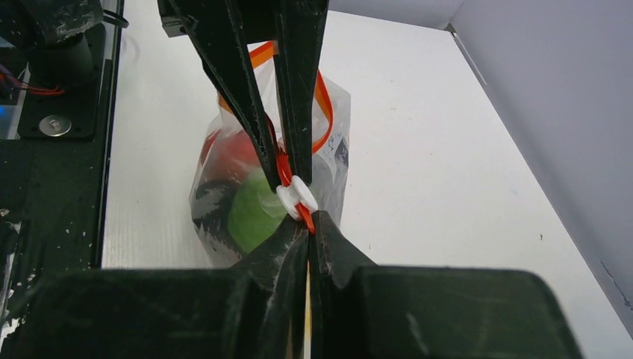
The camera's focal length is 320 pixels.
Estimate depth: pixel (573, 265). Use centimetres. 51.8 cm.
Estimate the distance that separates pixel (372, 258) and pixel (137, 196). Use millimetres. 290 mm.
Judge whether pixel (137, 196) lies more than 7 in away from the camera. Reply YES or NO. YES.
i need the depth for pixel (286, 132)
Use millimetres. 132 mm.
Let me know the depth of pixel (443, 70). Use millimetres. 693 mm.
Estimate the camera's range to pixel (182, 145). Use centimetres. 41.0 cm.
